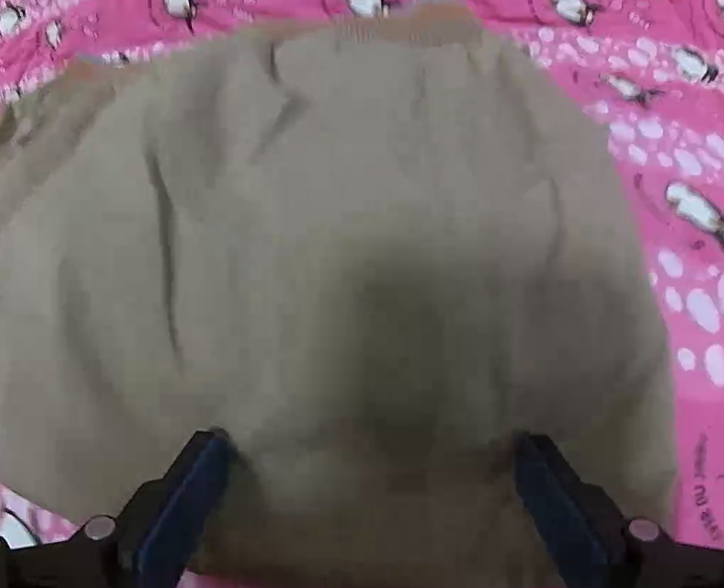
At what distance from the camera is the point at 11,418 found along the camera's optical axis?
10.6 cm

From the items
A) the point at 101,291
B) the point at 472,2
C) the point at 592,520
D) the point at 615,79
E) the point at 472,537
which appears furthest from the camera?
the point at 472,2

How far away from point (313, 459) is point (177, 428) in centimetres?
4.0

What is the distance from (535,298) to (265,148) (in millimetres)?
104

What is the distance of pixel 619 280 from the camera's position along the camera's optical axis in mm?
121

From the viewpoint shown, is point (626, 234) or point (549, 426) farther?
point (626, 234)

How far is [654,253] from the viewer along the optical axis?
153 millimetres

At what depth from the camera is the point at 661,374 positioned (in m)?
0.108

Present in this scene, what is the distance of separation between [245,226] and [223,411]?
0.057 m

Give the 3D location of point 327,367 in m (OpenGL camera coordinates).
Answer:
(-0.009, -0.020, -0.116)

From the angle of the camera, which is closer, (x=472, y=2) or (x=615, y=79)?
(x=615, y=79)

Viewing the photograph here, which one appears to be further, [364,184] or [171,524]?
[364,184]

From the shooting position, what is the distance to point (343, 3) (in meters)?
0.334

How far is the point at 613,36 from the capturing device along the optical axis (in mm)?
292

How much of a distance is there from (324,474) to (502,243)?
0.084 meters

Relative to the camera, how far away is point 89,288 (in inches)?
4.84

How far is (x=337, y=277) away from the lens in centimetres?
12.5

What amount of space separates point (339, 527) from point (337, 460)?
18 mm

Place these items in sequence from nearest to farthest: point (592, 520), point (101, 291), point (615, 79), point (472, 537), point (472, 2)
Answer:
point (592, 520)
point (472, 537)
point (101, 291)
point (615, 79)
point (472, 2)

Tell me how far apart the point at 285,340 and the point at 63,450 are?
8.0 cm

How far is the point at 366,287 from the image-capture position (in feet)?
0.406

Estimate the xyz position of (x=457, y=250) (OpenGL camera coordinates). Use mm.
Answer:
(28, 13, -127)

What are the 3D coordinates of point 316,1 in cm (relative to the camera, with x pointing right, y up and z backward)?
(-4.2, 27.1, -33.5)
